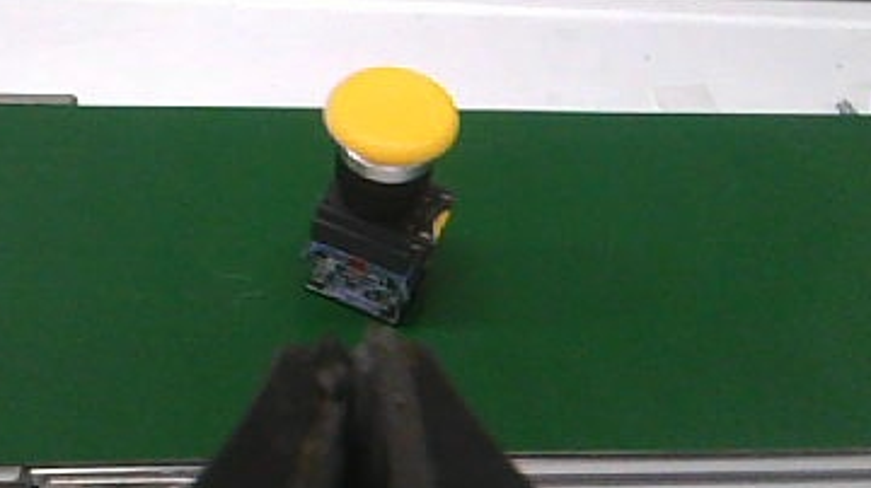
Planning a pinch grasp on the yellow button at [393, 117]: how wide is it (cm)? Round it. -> Just about 4 centimeters.
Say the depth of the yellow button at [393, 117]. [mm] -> 332 millimeters.
